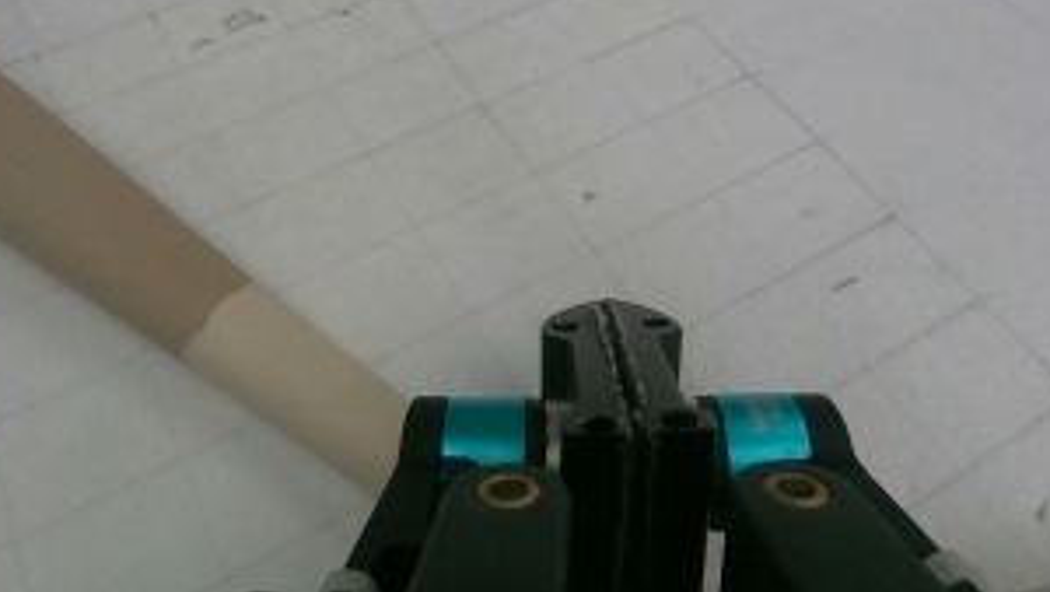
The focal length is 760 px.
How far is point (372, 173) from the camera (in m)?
0.133
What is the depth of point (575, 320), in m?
0.091
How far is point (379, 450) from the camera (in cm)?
9.6
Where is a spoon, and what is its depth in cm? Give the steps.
Location: (47, 201)
Edge pixels: (57, 275), (128, 176)
Size in pixels = sqrt((128 - 57)^2 + (275 - 176)^2) = 122 px
True size ≈ 2.0 cm
Depth = focal length * true size / size in pixels = 760 * 2.0 / 122 = 12.5 cm
